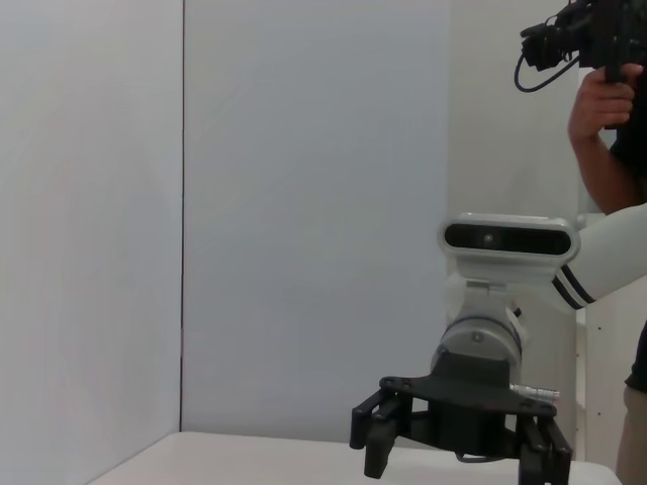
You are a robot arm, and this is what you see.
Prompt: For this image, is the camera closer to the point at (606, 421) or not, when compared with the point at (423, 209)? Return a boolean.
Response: False

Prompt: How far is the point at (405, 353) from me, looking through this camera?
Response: About 86.1 cm

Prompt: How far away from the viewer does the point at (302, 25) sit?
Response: About 88.0 cm

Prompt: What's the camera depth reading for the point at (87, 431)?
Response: About 69.7 cm

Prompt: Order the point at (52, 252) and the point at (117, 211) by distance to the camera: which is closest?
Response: The point at (52, 252)

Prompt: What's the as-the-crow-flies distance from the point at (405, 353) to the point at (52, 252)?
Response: About 47.8 cm

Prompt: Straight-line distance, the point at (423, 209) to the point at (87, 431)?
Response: About 50.7 cm

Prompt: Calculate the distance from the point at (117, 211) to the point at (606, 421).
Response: About 138.0 cm

